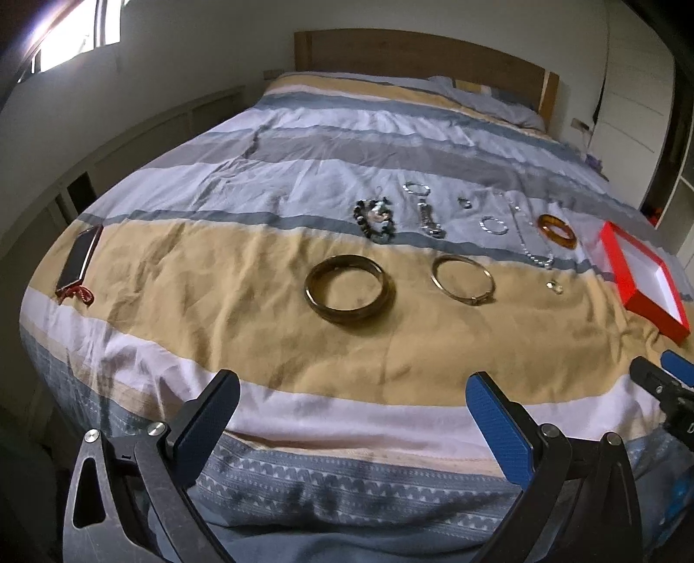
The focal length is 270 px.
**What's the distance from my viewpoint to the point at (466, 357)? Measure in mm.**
about 185 mm

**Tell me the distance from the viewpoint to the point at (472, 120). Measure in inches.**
about 35.4 in

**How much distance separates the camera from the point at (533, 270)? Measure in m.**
about 0.262 m

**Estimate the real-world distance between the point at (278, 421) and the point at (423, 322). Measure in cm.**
about 13.2 cm

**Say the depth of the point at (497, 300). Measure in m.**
about 0.232 m

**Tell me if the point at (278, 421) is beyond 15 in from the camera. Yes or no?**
no

